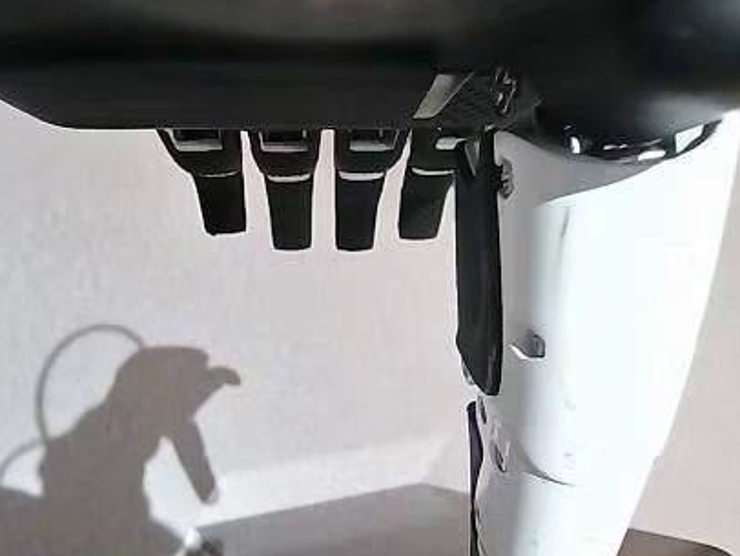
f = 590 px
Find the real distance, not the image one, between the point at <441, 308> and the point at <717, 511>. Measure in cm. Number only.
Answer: 50.2
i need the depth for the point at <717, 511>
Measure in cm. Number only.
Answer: 87.0
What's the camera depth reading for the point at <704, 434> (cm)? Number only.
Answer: 91.3
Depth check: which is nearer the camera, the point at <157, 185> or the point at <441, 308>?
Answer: point at <157, 185>
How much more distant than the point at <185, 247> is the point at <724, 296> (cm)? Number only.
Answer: 39.2
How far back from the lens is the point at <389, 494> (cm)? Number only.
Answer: 65.1
